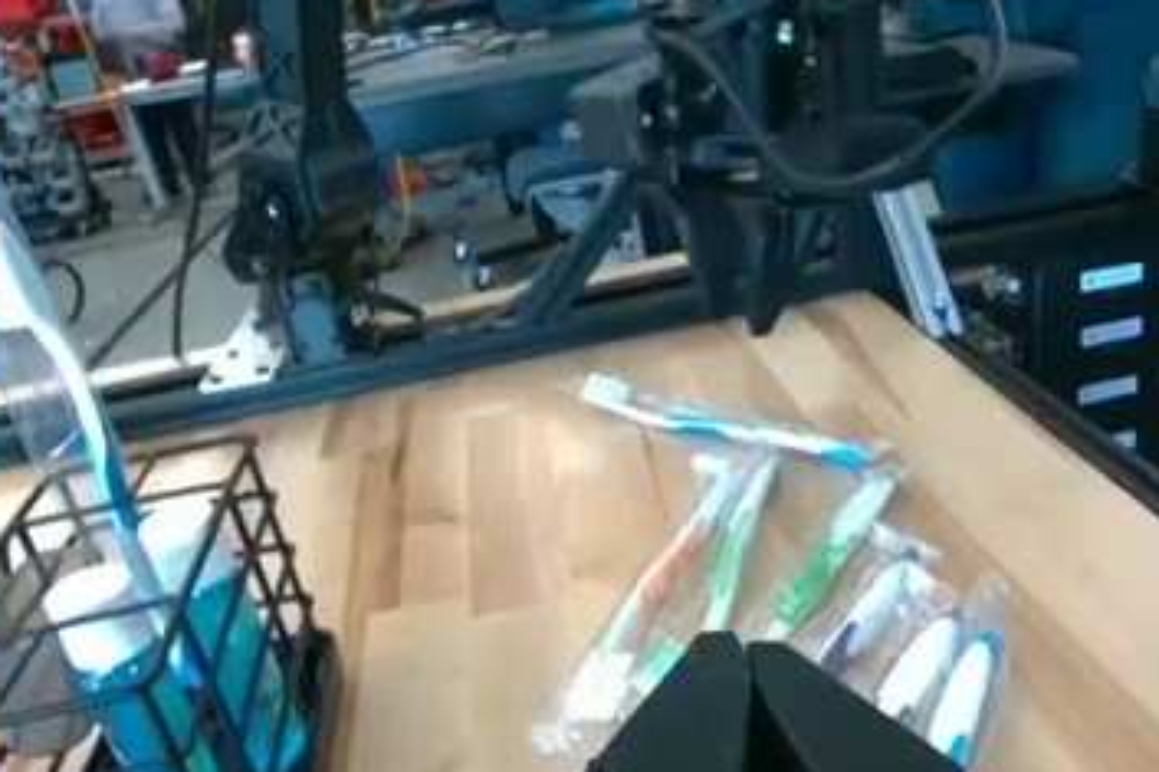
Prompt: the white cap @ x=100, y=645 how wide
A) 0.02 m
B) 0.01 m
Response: A

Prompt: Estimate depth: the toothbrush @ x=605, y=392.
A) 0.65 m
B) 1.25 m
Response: A

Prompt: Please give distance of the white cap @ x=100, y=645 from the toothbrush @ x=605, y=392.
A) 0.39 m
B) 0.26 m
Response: A

